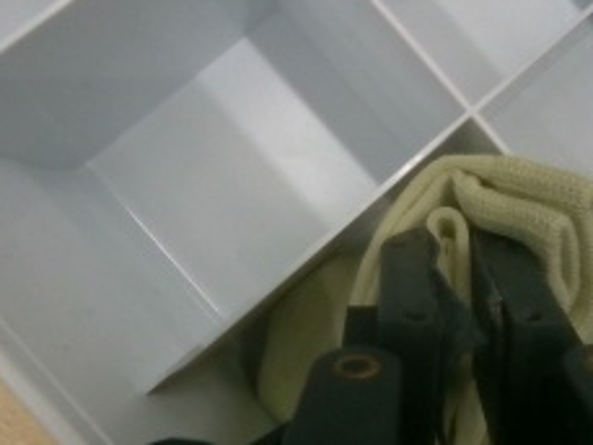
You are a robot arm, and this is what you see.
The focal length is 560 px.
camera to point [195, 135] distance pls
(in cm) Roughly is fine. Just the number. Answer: 16
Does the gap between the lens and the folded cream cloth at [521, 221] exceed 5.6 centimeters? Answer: Yes
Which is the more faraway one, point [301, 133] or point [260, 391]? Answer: point [301, 133]
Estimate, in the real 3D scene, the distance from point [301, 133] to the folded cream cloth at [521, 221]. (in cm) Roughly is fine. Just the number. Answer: 8
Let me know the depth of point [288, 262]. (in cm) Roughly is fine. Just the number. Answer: 15
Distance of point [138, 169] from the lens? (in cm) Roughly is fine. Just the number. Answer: 16
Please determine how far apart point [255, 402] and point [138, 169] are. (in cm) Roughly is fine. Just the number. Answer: 7
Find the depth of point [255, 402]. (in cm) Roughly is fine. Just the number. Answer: 13
